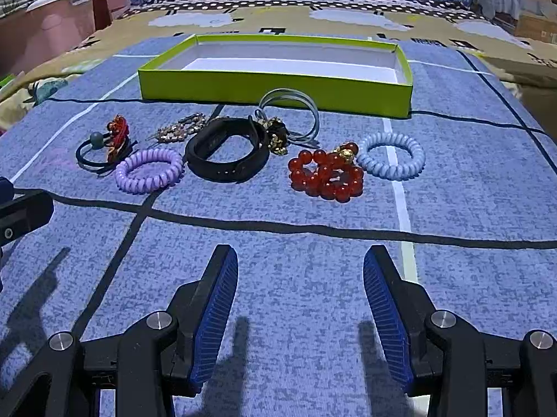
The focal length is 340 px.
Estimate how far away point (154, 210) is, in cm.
19.5
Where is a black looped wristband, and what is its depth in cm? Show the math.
Position in the image: (212, 136)
Opposite edges: (185, 151), (268, 149)
Apparent span = √((268 − 185)² + (151 − 149)²) = 83 px
True span ≈ 5.8 cm
Distance = focal length × true span ÷ apparent span = 340 × 5.8 ÷ 83 = 23.8 cm
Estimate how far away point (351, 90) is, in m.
0.29
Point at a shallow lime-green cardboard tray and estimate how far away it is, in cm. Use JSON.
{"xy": [160, 83], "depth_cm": 32.2}
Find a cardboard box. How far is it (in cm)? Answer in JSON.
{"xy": [515, 3], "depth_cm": 102.7}
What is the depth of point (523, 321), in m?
0.13
